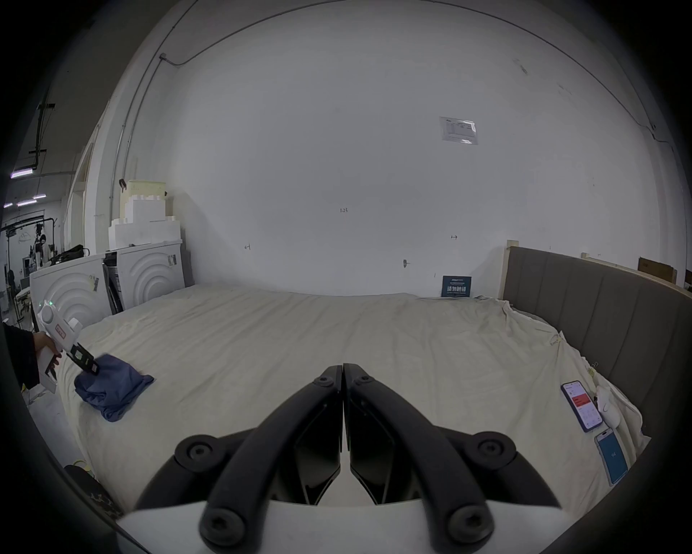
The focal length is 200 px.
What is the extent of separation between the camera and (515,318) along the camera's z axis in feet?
2.084

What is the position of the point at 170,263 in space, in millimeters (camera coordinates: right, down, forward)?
(-1261, -98, 1109)

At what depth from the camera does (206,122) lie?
3.560 feet

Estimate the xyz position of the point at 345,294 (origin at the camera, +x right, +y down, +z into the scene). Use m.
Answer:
(-0.008, 0.097, 1.175)

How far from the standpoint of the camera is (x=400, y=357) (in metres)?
0.521

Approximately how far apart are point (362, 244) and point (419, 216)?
347mm

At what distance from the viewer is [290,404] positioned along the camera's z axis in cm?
6.7

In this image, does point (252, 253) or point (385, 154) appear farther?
point (252, 253)

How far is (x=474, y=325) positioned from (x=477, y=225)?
0.610m

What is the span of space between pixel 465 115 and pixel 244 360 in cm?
156.8

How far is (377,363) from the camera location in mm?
503

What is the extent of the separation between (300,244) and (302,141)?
627mm

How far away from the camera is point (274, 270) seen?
1227 mm

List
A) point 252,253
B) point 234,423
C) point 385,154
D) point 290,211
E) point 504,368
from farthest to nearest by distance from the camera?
1. point 252,253
2. point 290,211
3. point 385,154
4. point 504,368
5. point 234,423

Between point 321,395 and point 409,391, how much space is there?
405mm

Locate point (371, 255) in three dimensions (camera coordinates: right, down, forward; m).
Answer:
(0.136, -0.122, 1.106)

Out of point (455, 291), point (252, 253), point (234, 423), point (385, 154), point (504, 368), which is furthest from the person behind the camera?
point (252, 253)

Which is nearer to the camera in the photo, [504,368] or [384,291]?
[504,368]

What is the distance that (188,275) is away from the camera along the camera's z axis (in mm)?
1375

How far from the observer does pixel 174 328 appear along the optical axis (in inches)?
23.52

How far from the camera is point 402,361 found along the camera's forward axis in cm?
50.2

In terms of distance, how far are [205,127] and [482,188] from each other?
203.3cm

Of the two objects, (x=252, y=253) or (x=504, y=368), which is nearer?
(x=504, y=368)
